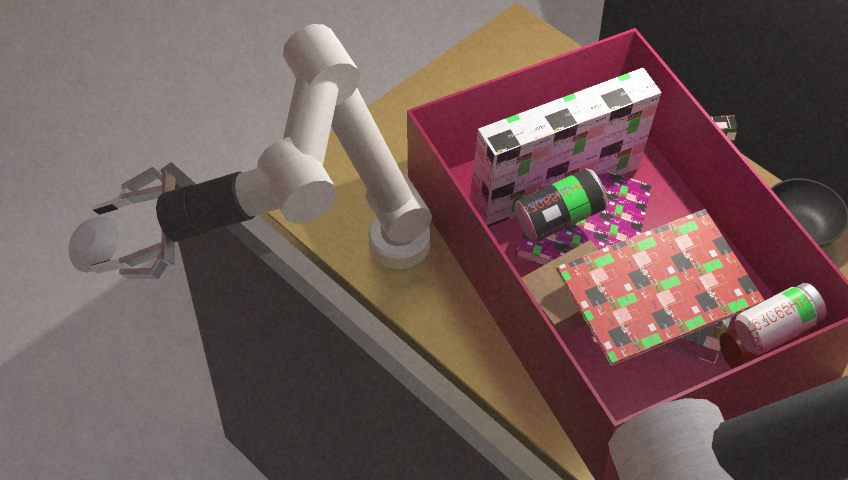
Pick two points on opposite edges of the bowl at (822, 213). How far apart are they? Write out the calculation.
True span: about 11.3 cm
Opposite edges: (794, 179), (840, 234)
Apparent span = sqrt((840 - 794)^2 + (234 - 179)^2) = 72 px
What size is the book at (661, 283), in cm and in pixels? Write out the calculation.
True span: about 24.0 cm
Opposite edges: (583, 316), (734, 254)
Apparent span = sqrt((734 - 583)^2 + (316 - 254)^2) = 163 px
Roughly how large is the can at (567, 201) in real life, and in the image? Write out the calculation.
True span: about 13.0 cm
Opposite edges: (520, 224), (602, 185)
Apparent span = sqrt((602 - 520)^2 + (224 - 185)^2) = 91 px
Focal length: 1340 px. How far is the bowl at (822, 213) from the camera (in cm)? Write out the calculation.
Depth = focal length * true span / apparent span = 1340 * 11.3 / 72 = 210.3 cm
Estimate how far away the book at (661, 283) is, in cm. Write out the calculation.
Depth = focal length * true span / apparent span = 1340 * 24.0 / 163 = 197.3 cm
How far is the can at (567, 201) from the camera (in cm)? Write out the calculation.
Depth = focal length * true span / apparent span = 1340 * 13.0 / 91 = 191.4 cm
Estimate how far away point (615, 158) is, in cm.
209.5
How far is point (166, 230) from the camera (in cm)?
166.4
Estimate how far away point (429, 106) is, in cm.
201.7
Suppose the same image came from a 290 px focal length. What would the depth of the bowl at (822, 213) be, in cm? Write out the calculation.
Depth = focal length * true span / apparent span = 290 * 11.3 / 72 = 45.5 cm
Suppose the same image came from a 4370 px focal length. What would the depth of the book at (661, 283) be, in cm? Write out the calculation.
Depth = focal length * true span / apparent span = 4370 * 24.0 / 163 = 643.4 cm
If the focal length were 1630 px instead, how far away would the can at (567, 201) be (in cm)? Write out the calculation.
Depth = focal length * true span / apparent span = 1630 * 13.0 / 91 = 232.9 cm
